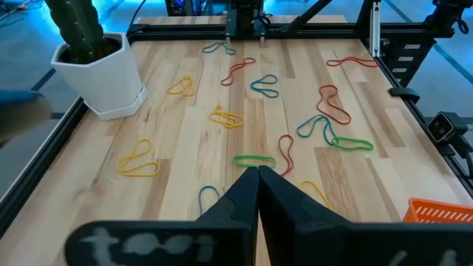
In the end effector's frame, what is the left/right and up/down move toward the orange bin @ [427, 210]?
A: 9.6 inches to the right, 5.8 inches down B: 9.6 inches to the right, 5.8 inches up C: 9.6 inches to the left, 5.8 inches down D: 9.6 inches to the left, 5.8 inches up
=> A
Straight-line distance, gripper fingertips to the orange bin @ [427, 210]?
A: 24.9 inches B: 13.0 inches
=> B
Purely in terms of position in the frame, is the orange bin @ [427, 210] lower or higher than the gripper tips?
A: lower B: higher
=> A
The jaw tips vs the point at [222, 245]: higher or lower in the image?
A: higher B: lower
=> A
